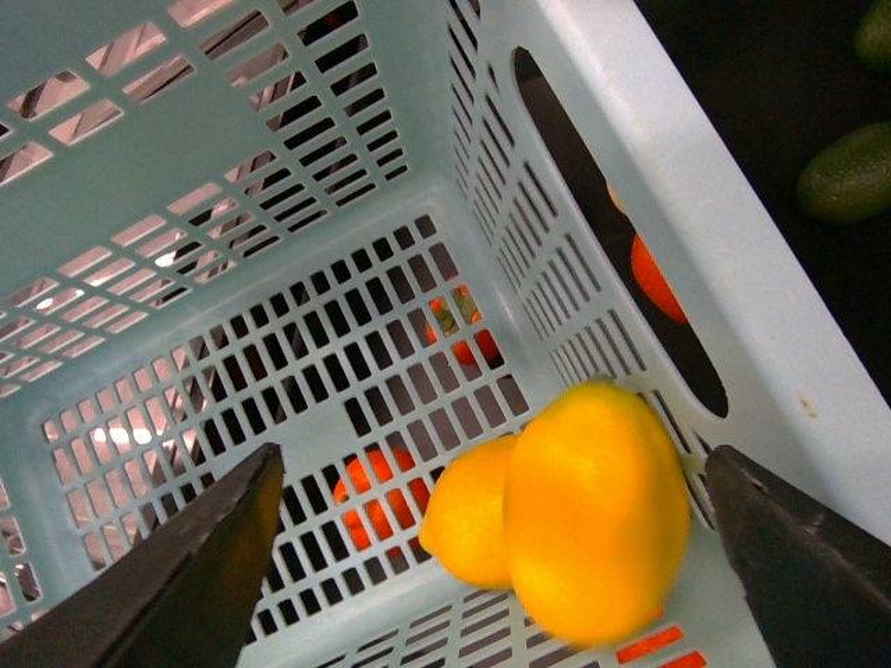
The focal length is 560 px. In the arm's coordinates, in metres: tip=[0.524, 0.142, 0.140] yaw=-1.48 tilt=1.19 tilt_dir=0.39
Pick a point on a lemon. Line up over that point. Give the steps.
Lemon: pixel (596, 507)
Going straight down, the gripper lands at: (658, 555)
Error right in the image ≈ -0.013 m
Error up in the image ≈ 0.013 m
Image right, in the arm's axes = (cos(yaw), sin(yaw)) = (cos(-1.48), sin(-1.48)) = (0.091, -0.996)
Image up, in the arm's axes = (-sin(yaw), cos(yaw)) = (0.996, 0.091)
Move = error right × image right + error up × image up = -0.013 × (0.091, -0.996) + 0.013 × (0.996, 0.091) = (0.012, 0.014) m
Goal = tip + move = (0.524, 0.142) + (0.012, 0.014) = (0.536, 0.156) m
Length of the move = √(0.012² + 0.014²) = 0.018 m
Lined up before moving (within 0.02 m)? 0.018 < 0.02, so yes
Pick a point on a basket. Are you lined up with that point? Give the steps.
Basket: pixel (668, 223)
Going straight down, the gripper lands at: (658, 555)
Error right in the image ≈ 0.038 m
Error up in the image ≈ 0.046 m
Image right, in the arm's axes = (cos(yaw), sin(yaw)) = (cos(-1.48), sin(-1.48)) = (0.091, -0.996)
Image up, in the arm's axes = (-sin(yaw), cos(yaw)) = (0.996, 0.091)
Move = error right × image right + error up × image up = 0.038 × (0.091, -0.996) + 0.046 × (0.996, 0.091) = (0.049, -0.034) m
Goal = tip + move = (0.524, 0.142) + (0.049, -0.034) = (0.573, 0.108) m
Length of the move = √(0.049² + (-0.034)²) = 0.060 m
Lined up (within 0.02 m)? 0.060 ≥ 0.02, so no
